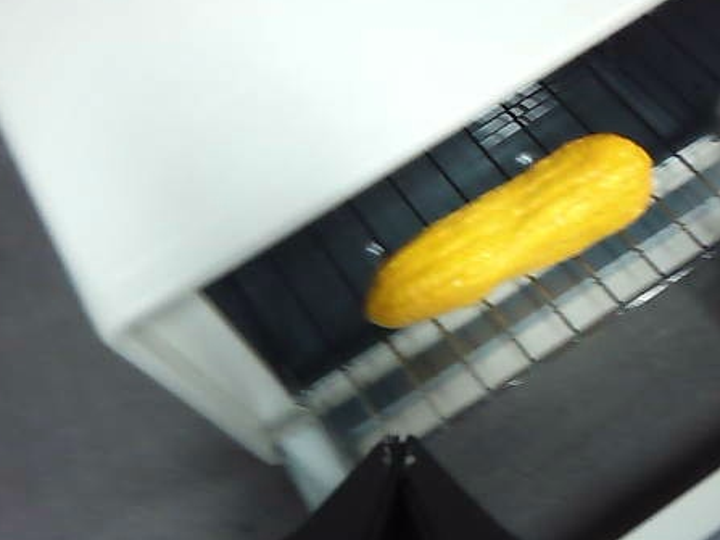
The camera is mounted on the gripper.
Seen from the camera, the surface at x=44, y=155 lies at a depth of 242 mm.
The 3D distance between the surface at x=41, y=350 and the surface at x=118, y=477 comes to 100 mm.
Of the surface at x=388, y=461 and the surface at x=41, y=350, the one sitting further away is the surface at x=41, y=350.
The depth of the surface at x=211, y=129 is 236 mm.
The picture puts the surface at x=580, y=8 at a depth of 232 mm.
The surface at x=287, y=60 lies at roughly 244 mm from the camera.
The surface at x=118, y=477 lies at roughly 402 mm from the camera.
